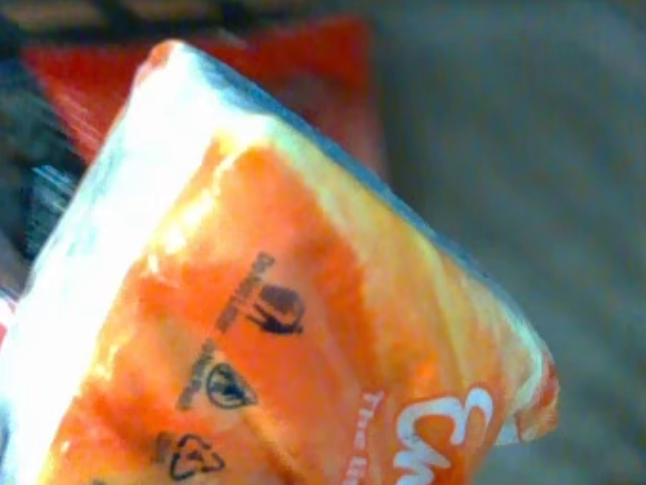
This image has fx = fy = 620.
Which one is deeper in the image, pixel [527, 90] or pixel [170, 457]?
Pixel [527, 90].

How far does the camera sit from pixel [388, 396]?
0.071 m.

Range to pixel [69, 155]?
0.189 m.

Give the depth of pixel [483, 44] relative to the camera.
0.244 m.

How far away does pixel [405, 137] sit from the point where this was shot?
0.245 m.

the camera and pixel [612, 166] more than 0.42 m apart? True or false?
False.

